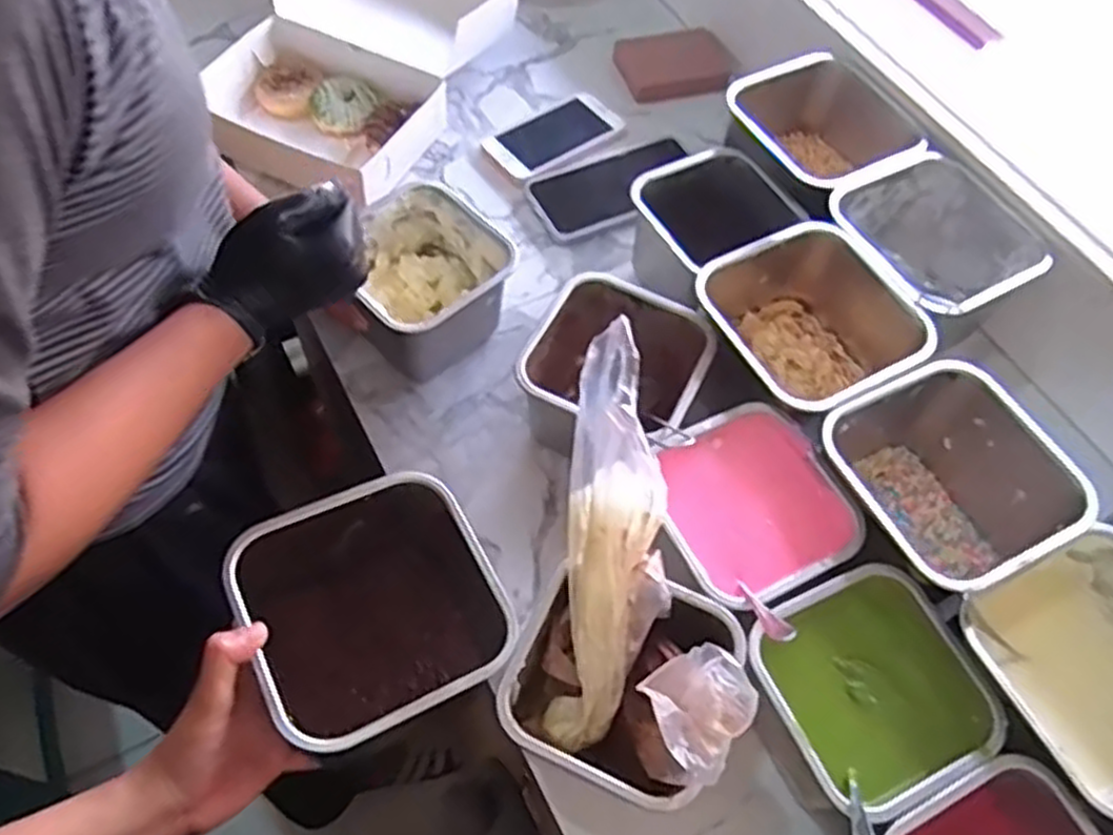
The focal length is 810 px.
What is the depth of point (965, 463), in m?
0.50
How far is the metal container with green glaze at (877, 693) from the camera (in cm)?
48.7
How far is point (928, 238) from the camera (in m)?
0.61
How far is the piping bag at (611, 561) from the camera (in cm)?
46.9
